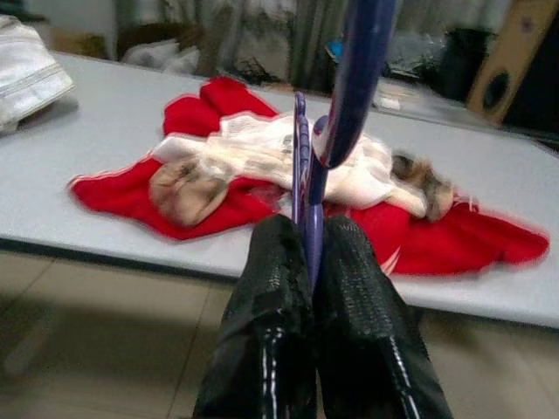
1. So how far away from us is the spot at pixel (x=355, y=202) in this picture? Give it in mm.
The spot at pixel (x=355, y=202) sits about 355 millimeters away.
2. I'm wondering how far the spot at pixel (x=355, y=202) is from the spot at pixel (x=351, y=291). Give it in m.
It's about 0.297 meters.
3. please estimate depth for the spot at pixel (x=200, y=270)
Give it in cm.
Estimated at 28.0 centimeters.
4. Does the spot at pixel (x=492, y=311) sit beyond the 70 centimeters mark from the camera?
Nope
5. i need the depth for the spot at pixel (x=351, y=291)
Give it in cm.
It's roughly 6.5 centimeters from the lens.
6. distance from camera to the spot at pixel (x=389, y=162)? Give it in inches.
Looks like 17.0 inches.
